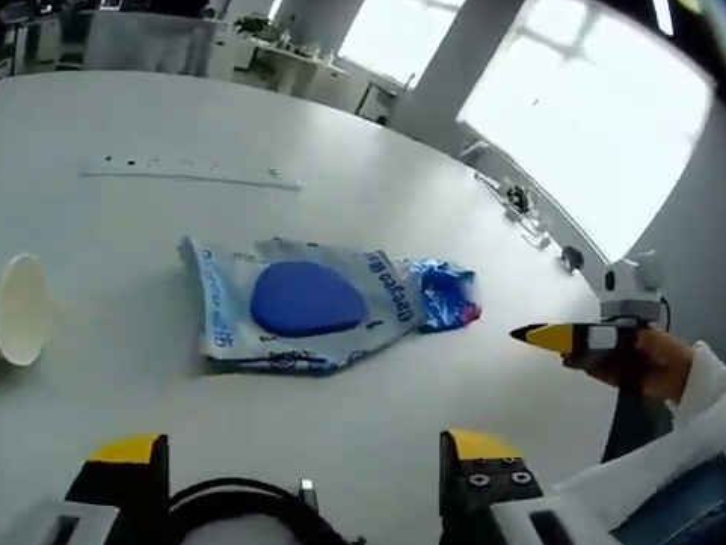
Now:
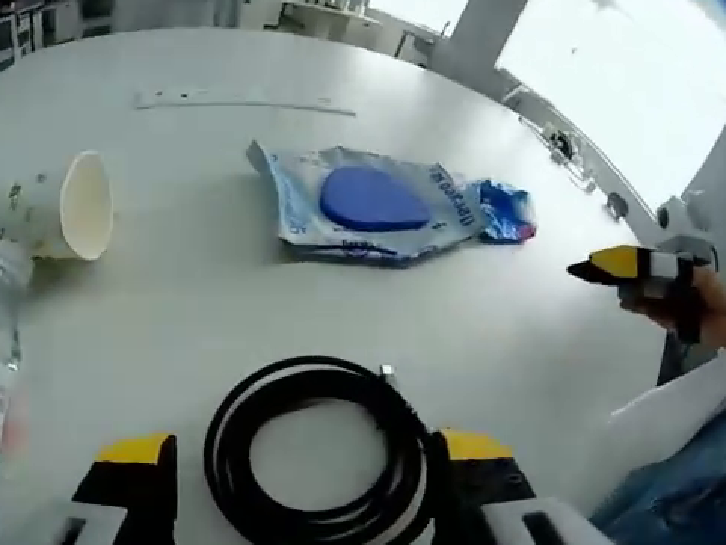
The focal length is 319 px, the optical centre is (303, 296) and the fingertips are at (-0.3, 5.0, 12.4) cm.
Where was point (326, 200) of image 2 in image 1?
[257, 303]
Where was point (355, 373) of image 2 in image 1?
[272, 494]
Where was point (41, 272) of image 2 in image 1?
out of view
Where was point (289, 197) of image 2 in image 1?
[217, 302]
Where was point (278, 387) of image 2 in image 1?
[200, 503]
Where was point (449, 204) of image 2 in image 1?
[387, 298]
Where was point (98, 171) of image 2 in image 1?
[33, 274]
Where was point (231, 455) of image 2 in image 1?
out of view
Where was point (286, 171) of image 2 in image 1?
[218, 270]
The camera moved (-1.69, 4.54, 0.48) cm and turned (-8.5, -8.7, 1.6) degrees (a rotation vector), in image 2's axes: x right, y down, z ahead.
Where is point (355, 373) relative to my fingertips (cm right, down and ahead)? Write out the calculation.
Same point in image 1: (272, 494)
Lens distortion: too large to triangulate
Depth by eye: about 16.2 cm
Right of the camera = (x - centre x) * depth / focal length = (355 - 303) * 16.2 / 319 = 2.6 cm
Down from the camera = (y - centre y) * depth / focal length = (373 - 296) * 16.2 / 319 = 3.9 cm
From the fingertips = (right, down, depth) - fingertips = (2.6, 3.9, 16.2) - (-0.3, 5.0, 12.4) = (2.9, -1.1, 3.8) cm
Would closing now pinch that exact spot? no
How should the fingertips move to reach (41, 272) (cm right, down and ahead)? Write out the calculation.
Same point in image 1: out of view, so can't triangulate
Depth by eye: about 16.0 cm
Right of the camera: about -17.7 cm
Down from the camera: about -1.6 cm
From the fingertips = (right, down, depth) - fingertips = (-17.7, -1.6, 16.0) - (-0.3, 5.0, 12.4) = (-17.4, -6.6, 3.6) cm
Would closing now pinch that exact spot? no
